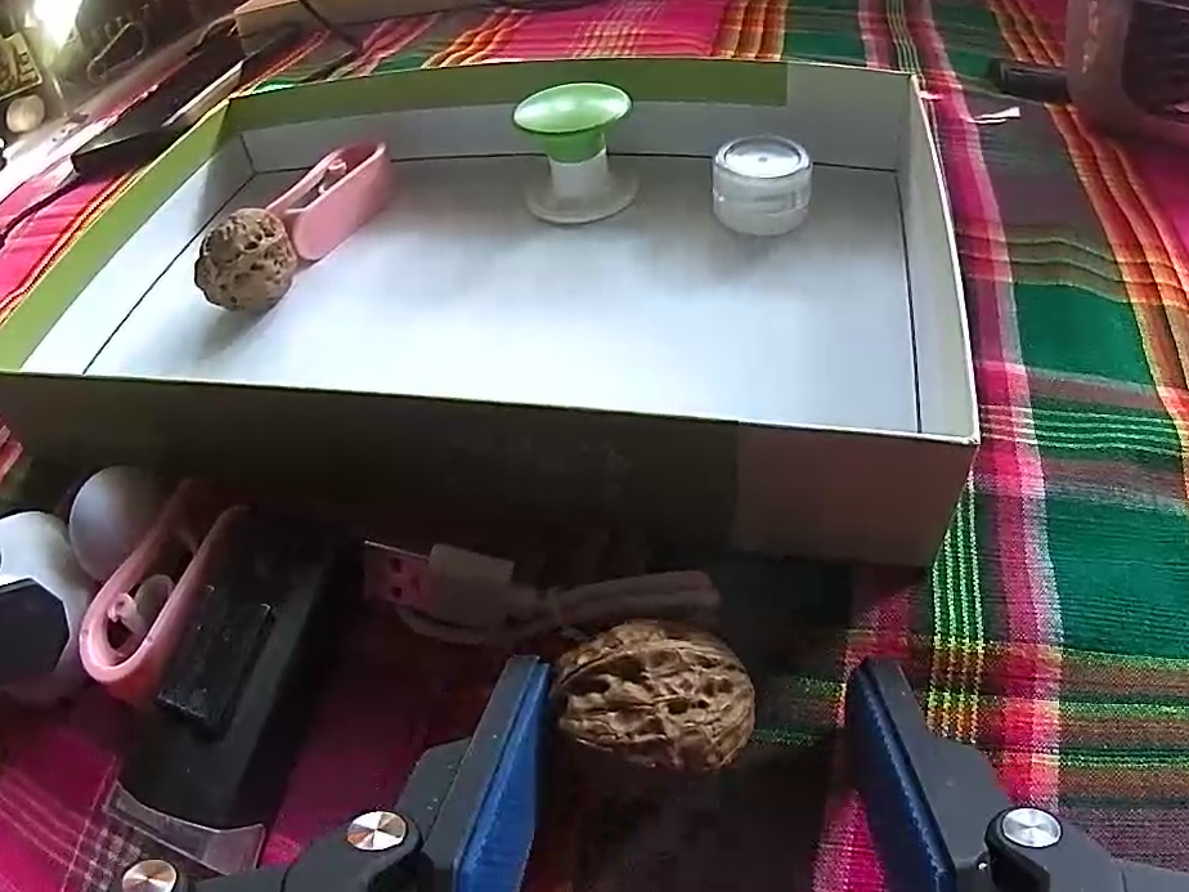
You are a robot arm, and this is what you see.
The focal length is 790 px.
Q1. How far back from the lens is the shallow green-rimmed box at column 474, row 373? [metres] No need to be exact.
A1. approximately 0.18 m

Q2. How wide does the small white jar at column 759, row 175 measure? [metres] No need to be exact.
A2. approximately 0.03 m

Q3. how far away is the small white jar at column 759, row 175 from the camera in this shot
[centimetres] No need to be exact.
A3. approximately 20 cm

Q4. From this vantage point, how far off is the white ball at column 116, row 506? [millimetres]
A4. approximately 133 mm

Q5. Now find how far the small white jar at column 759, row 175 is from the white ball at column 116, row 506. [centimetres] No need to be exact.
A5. approximately 17 cm

